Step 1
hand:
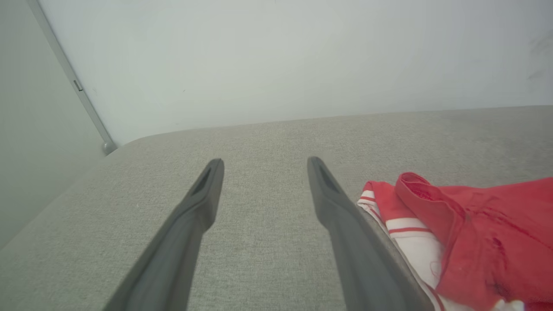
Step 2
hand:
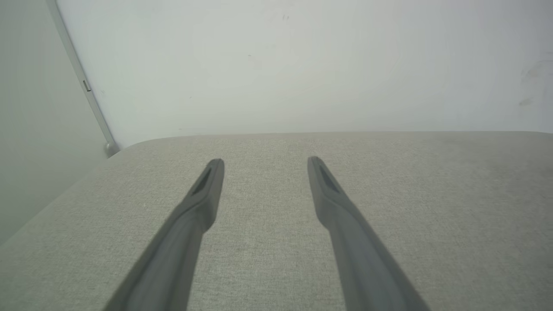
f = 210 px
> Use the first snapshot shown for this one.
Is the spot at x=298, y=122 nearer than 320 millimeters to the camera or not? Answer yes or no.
No
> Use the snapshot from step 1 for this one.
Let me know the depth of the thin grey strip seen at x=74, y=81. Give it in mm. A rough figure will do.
660
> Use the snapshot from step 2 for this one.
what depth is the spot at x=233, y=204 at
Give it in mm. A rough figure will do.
292
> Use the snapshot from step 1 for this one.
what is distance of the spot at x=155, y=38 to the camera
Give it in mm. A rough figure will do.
597
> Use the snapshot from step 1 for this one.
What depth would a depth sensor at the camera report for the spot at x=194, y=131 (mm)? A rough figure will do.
492
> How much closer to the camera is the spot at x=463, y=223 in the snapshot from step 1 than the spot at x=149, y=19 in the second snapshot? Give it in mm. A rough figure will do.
443
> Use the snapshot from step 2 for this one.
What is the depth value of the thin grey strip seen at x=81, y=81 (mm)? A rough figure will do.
675
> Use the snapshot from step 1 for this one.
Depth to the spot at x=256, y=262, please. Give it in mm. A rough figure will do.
203
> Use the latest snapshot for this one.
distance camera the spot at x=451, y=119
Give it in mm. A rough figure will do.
678
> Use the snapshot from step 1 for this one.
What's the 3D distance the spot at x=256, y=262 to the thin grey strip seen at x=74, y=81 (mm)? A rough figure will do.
856
